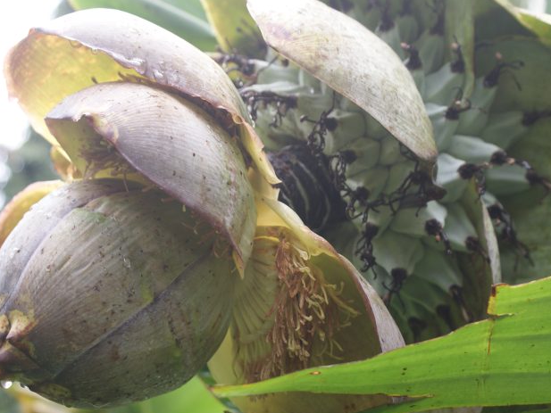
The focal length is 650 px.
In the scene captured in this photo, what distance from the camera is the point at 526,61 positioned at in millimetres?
751

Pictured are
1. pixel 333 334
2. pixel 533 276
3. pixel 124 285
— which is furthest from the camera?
pixel 533 276

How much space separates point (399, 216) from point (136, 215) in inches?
11.2

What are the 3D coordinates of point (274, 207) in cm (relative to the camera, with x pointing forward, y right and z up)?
(58, 0, 0)

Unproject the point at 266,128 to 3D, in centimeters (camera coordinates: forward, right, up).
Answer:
(73, -1, 9)

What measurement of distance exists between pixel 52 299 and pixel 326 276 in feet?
0.78

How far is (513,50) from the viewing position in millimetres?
756

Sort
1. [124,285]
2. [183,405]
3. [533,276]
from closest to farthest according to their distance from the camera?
[124,285] → [533,276] → [183,405]

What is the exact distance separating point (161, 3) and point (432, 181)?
0.58m

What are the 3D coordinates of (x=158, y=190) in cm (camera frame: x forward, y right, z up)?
(57, -10, 1)

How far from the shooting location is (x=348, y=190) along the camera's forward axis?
0.69 meters

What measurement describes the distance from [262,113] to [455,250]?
26cm

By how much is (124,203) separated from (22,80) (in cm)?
22

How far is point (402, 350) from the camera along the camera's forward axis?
1.62 ft

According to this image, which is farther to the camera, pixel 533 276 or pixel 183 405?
pixel 183 405

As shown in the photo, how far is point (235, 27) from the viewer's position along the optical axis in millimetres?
858

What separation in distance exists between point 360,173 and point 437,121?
0.11 metres

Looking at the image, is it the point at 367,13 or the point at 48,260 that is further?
the point at 367,13

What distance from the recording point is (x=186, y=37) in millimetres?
984

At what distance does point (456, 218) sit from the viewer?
69 cm

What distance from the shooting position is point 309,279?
1.96ft

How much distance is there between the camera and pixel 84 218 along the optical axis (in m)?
0.54

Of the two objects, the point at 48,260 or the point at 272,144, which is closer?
the point at 48,260
